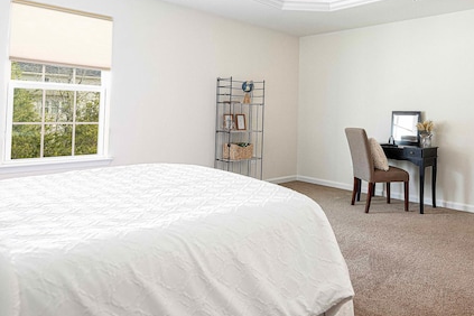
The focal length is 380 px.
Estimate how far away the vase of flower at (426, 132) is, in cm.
468.4
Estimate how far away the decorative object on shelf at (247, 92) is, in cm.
527.3
